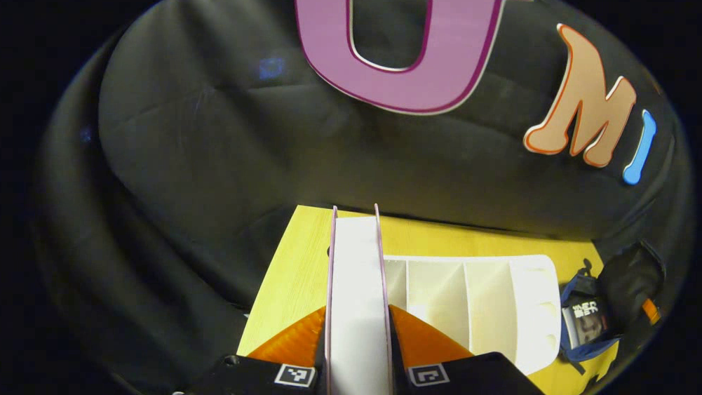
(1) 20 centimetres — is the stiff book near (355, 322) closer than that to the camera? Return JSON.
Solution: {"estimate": true}
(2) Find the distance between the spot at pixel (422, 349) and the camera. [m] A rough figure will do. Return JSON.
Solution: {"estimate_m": 0.08}
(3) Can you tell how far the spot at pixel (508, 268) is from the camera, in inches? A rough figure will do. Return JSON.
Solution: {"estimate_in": 10}
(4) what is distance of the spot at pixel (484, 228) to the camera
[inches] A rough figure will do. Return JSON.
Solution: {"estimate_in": 20}
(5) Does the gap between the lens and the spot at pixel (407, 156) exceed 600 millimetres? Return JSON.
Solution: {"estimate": false}
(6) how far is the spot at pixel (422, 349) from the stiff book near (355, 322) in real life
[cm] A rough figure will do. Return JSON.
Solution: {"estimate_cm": 4}
